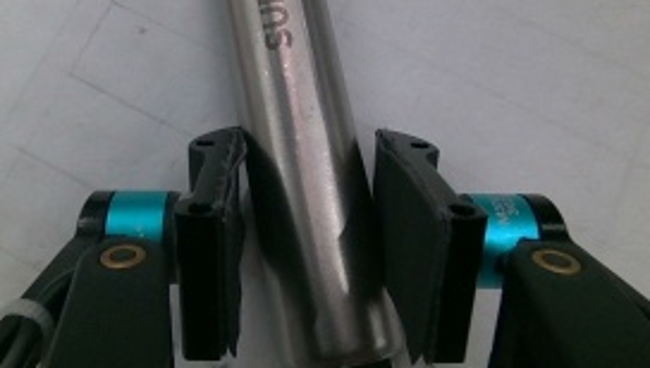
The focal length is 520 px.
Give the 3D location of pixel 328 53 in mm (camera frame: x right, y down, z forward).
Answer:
(0, -23, 90)

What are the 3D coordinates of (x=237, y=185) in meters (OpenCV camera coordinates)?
(-0.015, 0.000, 0.085)

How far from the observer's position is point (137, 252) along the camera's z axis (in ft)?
0.218

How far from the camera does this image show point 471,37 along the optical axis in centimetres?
12.1

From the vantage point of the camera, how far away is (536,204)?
8.1 cm

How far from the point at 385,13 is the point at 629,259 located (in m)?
0.074

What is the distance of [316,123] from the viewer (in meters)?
0.087

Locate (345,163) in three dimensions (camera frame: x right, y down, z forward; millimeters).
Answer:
(3, -3, 88)

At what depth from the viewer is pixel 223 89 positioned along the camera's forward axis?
0.112m

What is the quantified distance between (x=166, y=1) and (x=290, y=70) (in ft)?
0.149

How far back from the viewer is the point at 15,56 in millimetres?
106

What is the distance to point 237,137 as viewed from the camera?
88 millimetres

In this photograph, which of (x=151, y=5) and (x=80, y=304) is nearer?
(x=80, y=304)

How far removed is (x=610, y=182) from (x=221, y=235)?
0.093 meters

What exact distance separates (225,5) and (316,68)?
2.2 centimetres

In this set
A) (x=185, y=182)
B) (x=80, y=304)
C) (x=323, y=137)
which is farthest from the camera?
(x=185, y=182)

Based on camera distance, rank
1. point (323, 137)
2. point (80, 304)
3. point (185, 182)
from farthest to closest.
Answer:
point (185, 182) → point (323, 137) → point (80, 304)

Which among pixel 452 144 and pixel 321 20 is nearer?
pixel 321 20

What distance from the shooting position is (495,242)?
7.8 centimetres

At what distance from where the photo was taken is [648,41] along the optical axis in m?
0.127

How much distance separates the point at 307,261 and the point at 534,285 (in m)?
0.033

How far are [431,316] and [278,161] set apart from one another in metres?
0.034
